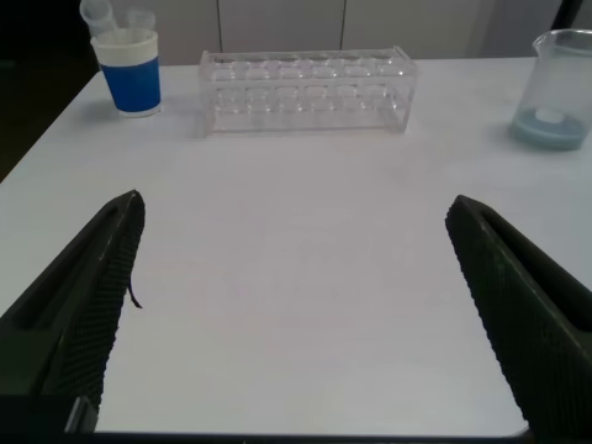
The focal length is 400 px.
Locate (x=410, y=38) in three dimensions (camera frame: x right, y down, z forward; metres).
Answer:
(0.334, -0.541, 1.206)

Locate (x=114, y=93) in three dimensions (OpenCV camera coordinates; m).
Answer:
(-0.227, -0.161, 0.475)

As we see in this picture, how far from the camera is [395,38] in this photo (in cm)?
123.1

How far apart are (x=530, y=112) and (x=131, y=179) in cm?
42.9

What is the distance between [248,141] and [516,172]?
0.280 m

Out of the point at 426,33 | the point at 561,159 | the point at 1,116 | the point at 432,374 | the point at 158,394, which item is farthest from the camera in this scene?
the point at 1,116

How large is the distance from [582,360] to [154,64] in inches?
19.63

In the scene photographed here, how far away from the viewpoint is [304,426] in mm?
220

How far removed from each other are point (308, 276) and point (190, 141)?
238mm

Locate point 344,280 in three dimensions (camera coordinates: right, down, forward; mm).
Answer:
(35, 43, 300)

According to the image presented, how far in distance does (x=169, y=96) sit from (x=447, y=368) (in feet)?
1.568

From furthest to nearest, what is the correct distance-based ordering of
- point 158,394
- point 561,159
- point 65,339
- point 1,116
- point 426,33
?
point 1,116
point 426,33
point 561,159
point 158,394
point 65,339

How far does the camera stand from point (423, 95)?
22.09 inches

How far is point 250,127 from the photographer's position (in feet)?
1.536

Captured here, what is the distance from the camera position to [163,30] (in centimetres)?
118.7

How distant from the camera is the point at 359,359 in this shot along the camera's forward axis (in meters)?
0.252

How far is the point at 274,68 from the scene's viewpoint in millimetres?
447

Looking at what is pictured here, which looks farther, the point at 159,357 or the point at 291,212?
the point at 291,212

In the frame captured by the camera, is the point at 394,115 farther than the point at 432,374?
Yes

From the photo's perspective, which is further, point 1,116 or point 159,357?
point 1,116

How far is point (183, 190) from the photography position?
37.7 cm

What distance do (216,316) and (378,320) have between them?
0.360 feet

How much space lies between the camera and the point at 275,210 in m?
0.358
